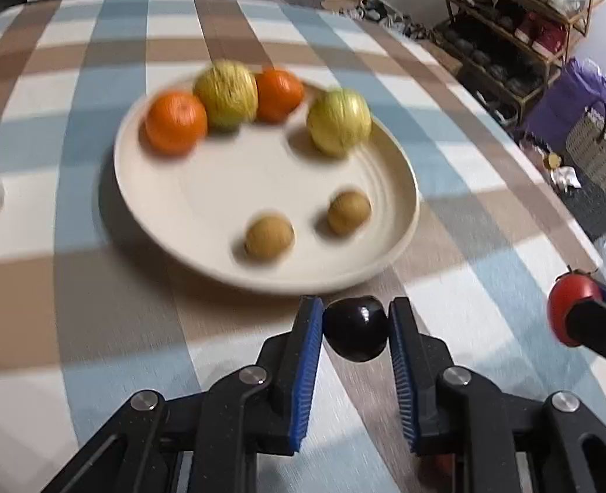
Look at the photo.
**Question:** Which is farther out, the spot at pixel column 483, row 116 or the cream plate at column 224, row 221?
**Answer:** spot at pixel column 483, row 116

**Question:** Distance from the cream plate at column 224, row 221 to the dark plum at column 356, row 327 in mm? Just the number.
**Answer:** 142

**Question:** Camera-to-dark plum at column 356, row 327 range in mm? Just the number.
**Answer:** 124

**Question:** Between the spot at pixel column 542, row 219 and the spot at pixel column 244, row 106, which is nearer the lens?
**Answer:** spot at pixel column 244, row 106

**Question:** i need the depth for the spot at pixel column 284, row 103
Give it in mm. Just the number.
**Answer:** 293

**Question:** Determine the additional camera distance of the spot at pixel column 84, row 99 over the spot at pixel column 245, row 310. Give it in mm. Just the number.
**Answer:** 60

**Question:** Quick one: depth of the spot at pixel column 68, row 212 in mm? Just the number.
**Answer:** 207

